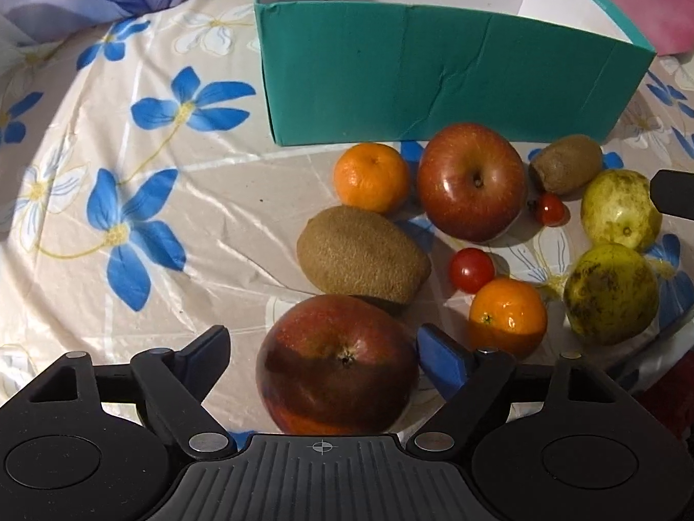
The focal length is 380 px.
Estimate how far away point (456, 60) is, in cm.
19.4
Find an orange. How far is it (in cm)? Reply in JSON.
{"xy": [372, 178], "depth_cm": 20.5}
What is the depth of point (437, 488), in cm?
4.9
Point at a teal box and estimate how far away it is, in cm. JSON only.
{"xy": [395, 30], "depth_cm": 17.8}
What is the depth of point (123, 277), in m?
0.212
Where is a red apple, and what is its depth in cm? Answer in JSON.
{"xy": [472, 187], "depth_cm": 18.5}
